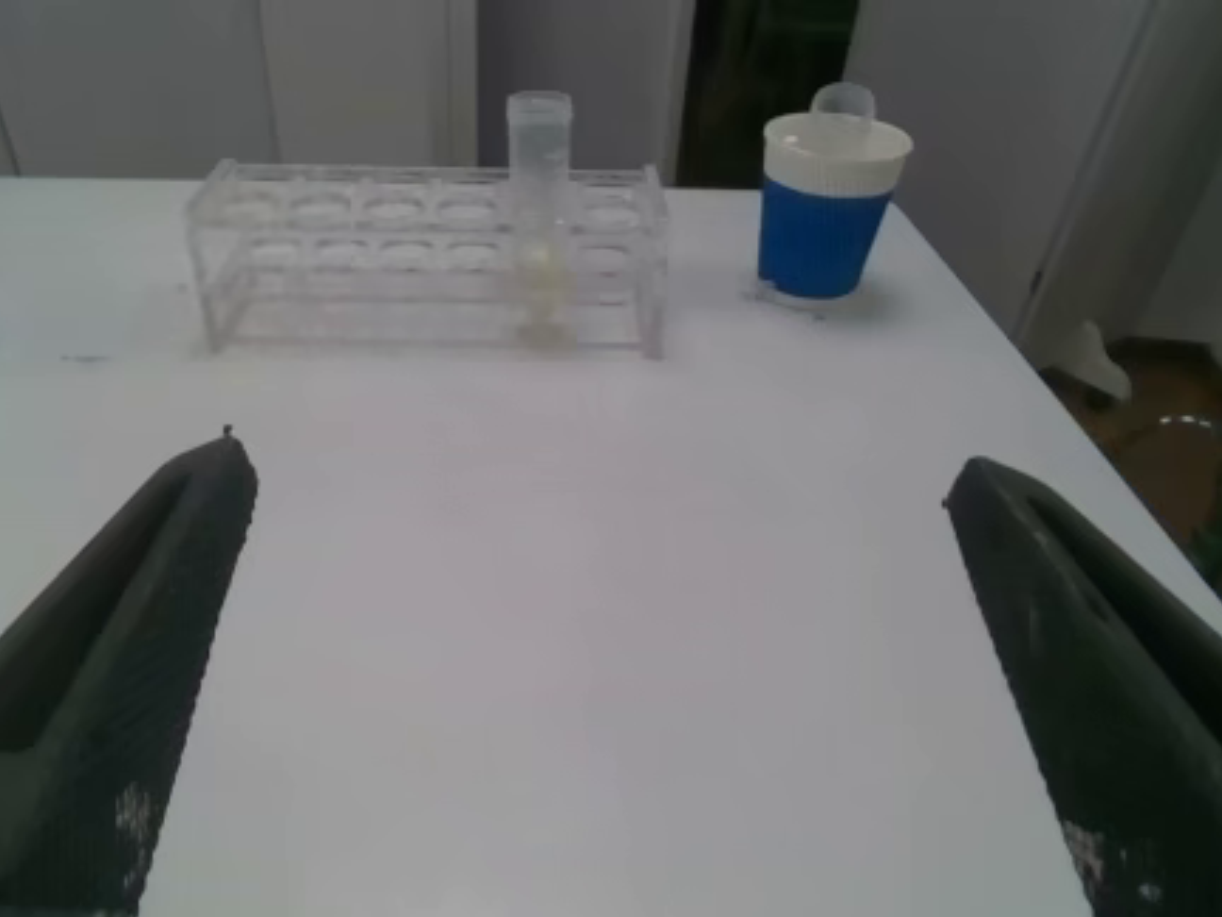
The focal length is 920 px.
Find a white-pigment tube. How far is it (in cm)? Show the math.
Position in the image: (538, 213)
Opposite edges: (538, 91), (543, 346)
Apparent size = sqrt((543 - 538)**2 + (346 - 91)**2) = 255 px
Physical size ~ 12.4 cm
Depth = focal length * physical size / apparent size = 920 * 12.4 / 255 = 44.7 cm
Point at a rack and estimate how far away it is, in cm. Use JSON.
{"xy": [420, 256], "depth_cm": 48.2}
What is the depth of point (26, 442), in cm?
41.7
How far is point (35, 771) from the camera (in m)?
0.07
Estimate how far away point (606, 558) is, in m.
0.36
